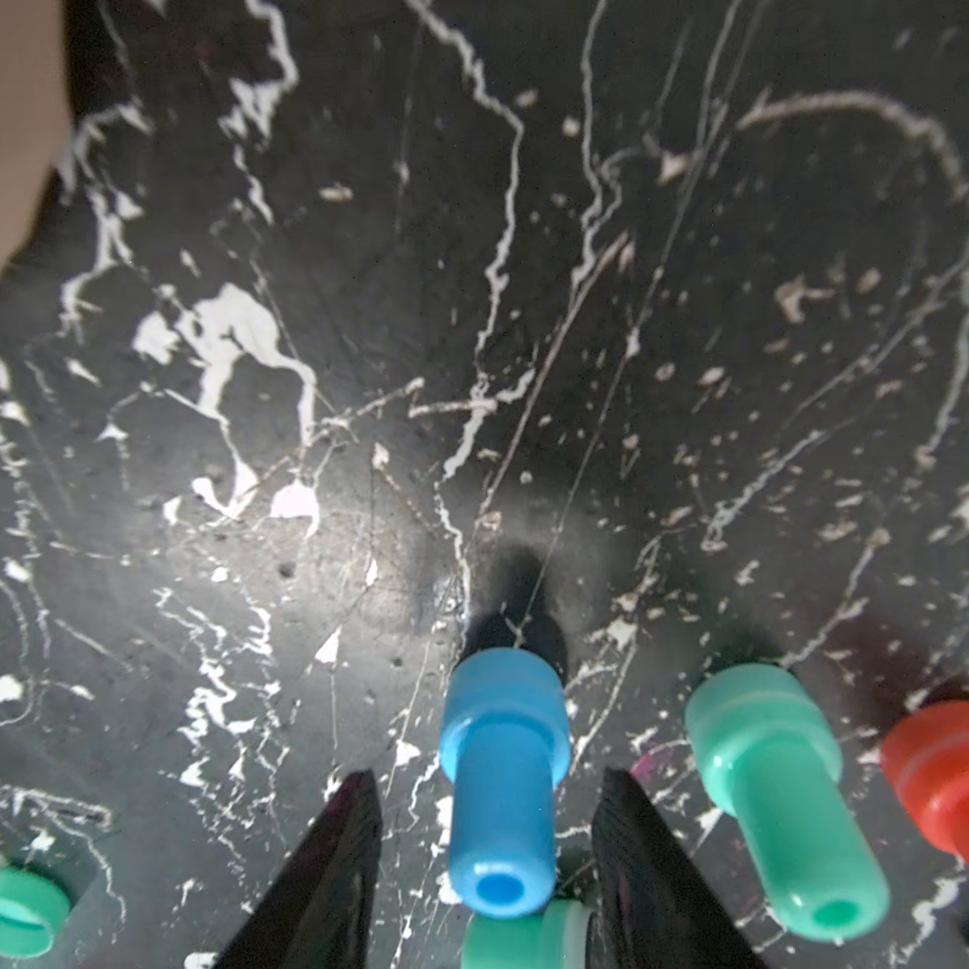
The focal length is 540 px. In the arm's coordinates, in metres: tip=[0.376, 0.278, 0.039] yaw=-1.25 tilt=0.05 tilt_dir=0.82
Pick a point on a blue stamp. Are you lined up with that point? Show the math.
Blue stamp: pixel (499, 797)
Where the gripper would land: (496, 800)
Gap right in the image ≈ 0.001 m
Gap up in the image ≈ 0.006 m
Image right, in the arm's axes = (cos(yaw), sin(yaw)) = (cos(-1.25), sin(-1.25)) = (0.315, -0.949)
Image up, in the arm's axes = (-sin(yaw), cos(yaw)) = (0.949, 0.315)
Move = gap right × image right + gap up × image up = 0.001 × (0.315, -0.949) + 0.006 × (0.949, 0.315) = (0.006, 0.001) m
Goal = tip + move = (0.376, 0.278) + (0.006, 0.001) = (0.382, 0.279) m
Length of the move = √(0.006² + 0.001²) = 0.006 m
Lined up (within 0.02 m)? 0.006 < 0.02, so yes
